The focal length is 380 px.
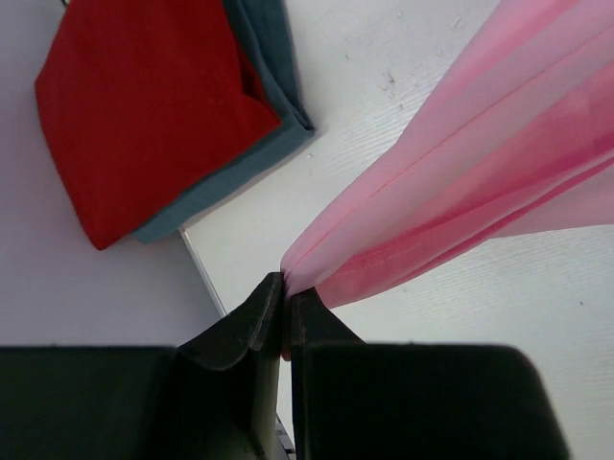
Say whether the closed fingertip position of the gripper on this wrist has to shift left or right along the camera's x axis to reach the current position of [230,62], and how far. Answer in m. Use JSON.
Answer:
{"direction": "left", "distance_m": 0.046}

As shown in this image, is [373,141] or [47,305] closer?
[373,141]

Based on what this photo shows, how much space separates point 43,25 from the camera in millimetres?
463

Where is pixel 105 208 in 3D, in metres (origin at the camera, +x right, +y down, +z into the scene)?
(-0.199, -0.028, 0.375)

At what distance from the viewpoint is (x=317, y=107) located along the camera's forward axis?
0.338 m

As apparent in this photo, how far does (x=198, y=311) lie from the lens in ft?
1.639

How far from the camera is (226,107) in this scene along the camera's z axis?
0.276 m

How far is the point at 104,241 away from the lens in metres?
0.406

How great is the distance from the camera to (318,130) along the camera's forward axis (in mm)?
344

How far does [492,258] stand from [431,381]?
1.015 feet

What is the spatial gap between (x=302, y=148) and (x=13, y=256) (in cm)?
29.6

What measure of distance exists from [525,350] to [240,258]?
11.58 inches

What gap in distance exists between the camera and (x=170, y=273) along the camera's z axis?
485mm

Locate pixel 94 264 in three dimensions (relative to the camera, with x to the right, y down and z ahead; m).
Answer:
(-0.232, 0.032, 0.414)

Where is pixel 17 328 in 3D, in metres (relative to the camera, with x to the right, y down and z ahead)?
(-0.261, 0.084, 0.339)

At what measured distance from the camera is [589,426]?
309mm

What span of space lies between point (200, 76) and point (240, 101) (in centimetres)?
3.5

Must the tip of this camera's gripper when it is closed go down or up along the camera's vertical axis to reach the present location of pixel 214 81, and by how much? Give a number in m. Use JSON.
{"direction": "up", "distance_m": 0.129}

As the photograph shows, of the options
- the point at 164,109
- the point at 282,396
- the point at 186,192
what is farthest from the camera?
the point at 282,396

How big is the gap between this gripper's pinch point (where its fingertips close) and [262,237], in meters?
0.262

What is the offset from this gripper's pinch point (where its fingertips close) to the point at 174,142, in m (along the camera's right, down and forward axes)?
(-0.100, -0.094, 0.157)

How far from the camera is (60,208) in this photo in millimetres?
405

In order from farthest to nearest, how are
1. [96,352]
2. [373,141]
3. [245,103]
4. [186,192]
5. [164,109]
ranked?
[186,192]
[373,141]
[164,109]
[245,103]
[96,352]

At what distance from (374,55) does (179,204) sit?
22.8cm

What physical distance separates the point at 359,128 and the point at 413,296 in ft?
0.526

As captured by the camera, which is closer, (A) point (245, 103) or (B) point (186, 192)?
(A) point (245, 103)

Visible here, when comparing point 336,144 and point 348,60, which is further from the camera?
point 336,144
